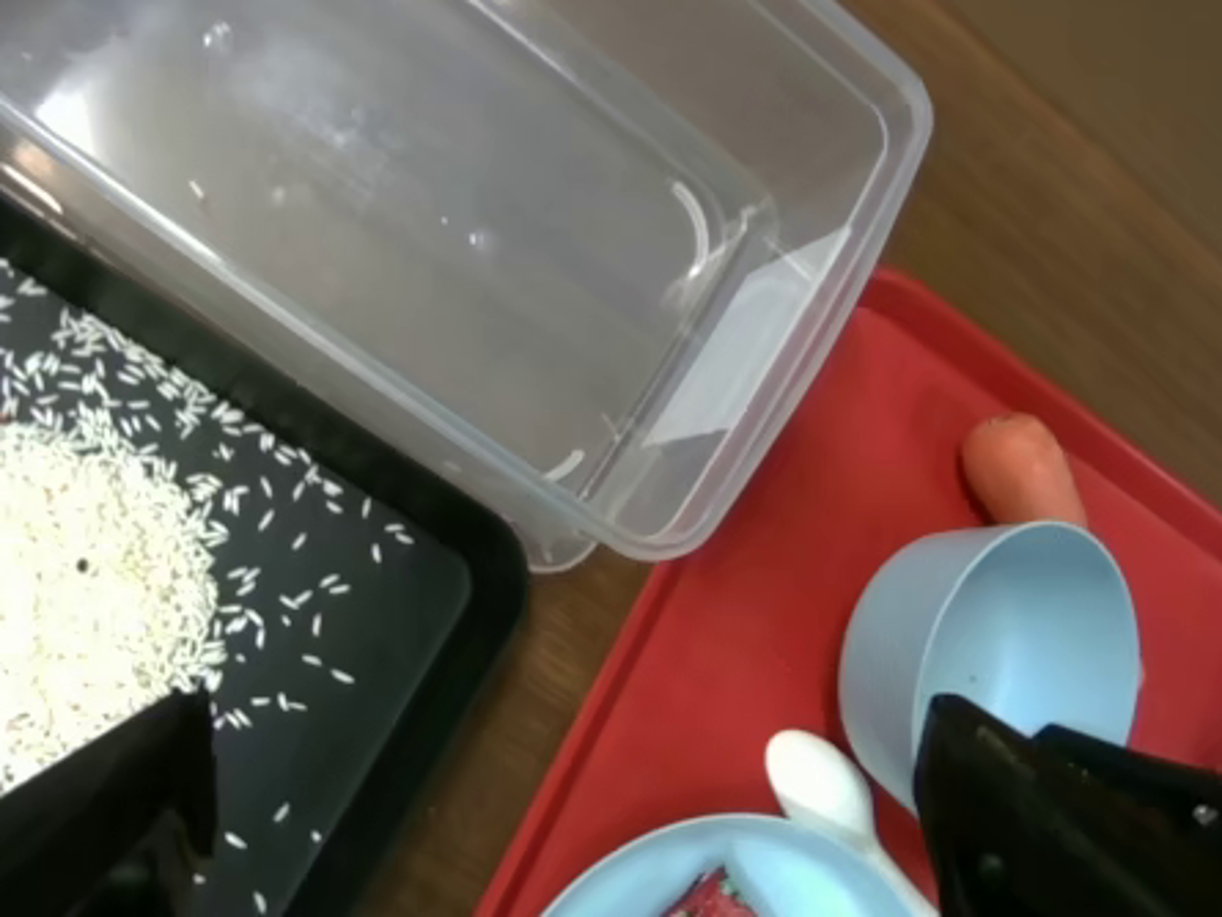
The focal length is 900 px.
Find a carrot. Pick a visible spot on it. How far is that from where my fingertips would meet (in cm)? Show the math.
Where the fingertips would meet: pixel (564, 741), depth ≈ 9.5 cm
Carrot: pixel (1014, 459), depth ≈ 35.5 cm
Ahead = object depth − fingertip depth = 35.5 − 9.5 = 26.0 cm
Right of the fingertips ≈ 17.7 cm
Down from the fingertips ≈ -2.0 cm
Total distance = √(ahead² + right² + down²) = √(26.0² + 17.7² + (-2.0)²) = 31.5 cm
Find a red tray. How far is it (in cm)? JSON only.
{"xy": [720, 668], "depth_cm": 33.5}
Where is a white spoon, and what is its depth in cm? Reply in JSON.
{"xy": [819, 781], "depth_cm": 33.0}
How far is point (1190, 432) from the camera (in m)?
0.44
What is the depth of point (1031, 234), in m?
0.43
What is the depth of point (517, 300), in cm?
33.6
